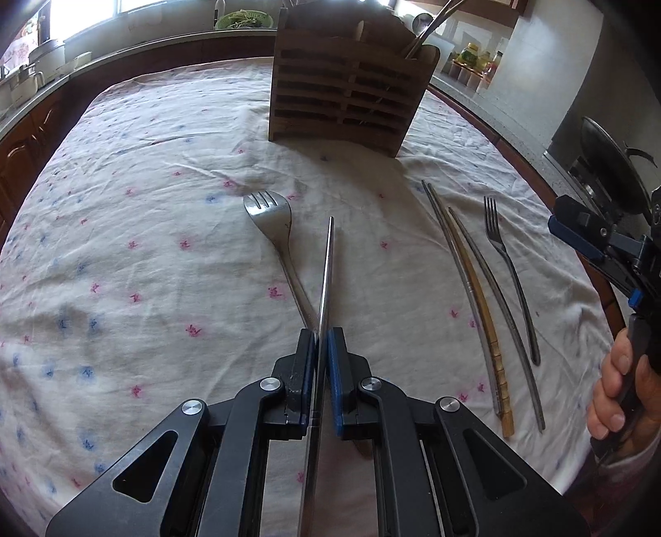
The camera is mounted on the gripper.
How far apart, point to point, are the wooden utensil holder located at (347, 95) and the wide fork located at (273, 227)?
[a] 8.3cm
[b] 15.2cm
b

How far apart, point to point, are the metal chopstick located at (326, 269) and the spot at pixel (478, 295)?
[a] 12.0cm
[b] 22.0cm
a

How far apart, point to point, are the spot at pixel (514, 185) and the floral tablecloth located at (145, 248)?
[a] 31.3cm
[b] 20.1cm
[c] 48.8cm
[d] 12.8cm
c

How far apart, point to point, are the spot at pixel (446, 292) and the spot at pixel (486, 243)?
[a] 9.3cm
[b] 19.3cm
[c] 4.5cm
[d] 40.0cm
a

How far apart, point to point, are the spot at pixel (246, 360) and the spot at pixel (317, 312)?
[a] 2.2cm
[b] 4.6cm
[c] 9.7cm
b

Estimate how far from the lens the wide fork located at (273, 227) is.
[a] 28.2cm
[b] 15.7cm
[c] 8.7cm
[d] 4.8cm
b

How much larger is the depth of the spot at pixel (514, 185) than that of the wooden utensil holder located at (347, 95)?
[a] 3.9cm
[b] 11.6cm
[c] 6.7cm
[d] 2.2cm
b

